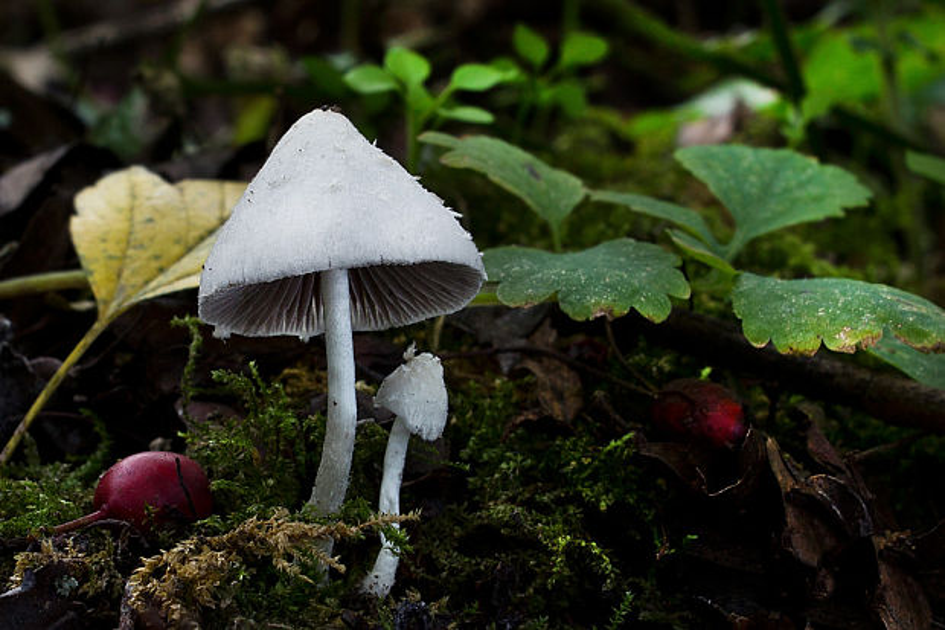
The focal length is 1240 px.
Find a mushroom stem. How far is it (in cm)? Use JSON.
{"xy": [337, 394], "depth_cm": 10.5}
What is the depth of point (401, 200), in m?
0.10
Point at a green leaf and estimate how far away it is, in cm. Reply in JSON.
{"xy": [590, 278], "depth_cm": 11.5}
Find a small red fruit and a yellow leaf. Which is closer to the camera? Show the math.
Small red fruit: pixel (150, 491), depth: about 10.3 cm
Yellow leaf: pixel (147, 234), depth: about 13.3 cm
Compare the depths: 10.3 < 13.3
Closer: small red fruit
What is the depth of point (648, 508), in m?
0.11
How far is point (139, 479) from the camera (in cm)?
10.3
